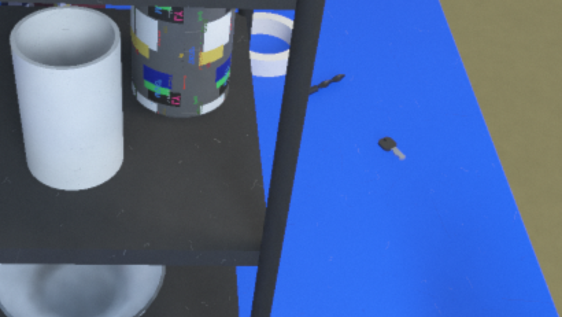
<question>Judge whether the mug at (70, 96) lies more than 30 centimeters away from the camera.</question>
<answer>Yes.</answer>
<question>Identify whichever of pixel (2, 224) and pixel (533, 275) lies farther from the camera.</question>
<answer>Pixel (533, 275).</answer>
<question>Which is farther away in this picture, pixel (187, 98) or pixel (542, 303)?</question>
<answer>Pixel (542, 303).</answer>
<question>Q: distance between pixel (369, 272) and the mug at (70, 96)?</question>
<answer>40.0 centimeters.</answer>
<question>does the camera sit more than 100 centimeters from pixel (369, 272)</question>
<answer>No.</answer>
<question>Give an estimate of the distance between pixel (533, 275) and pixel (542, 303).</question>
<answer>3.4 centimeters.</answer>
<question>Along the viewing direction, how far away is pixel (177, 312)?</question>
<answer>71.3 centimeters.</answer>
